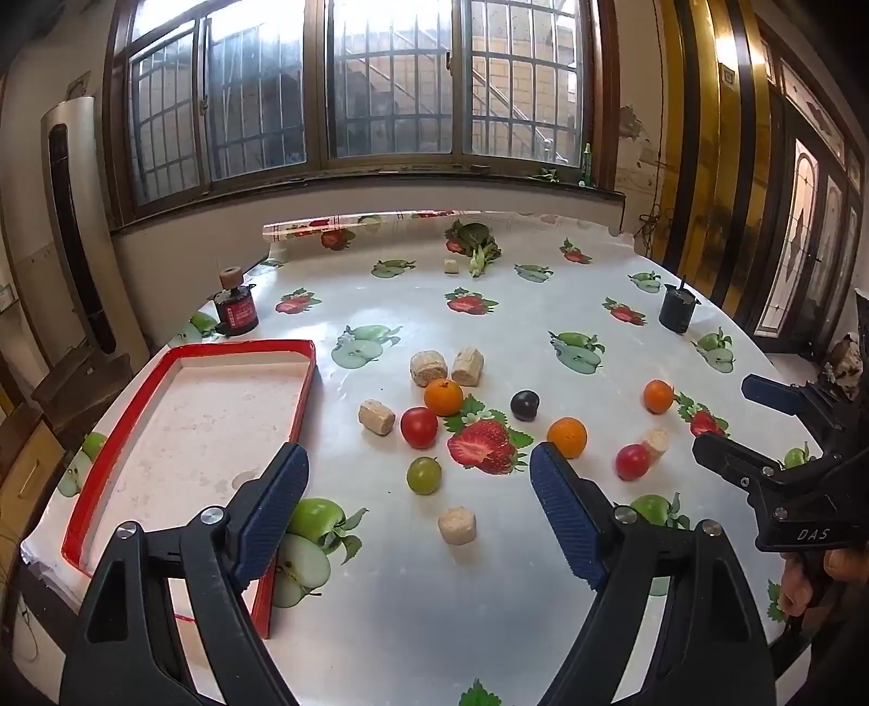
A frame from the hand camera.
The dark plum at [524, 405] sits 29 cm from the camera.
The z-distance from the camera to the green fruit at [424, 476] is 23 cm.
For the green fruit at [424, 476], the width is 3 cm.
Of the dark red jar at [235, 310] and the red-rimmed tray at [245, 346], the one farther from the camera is the dark red jar.
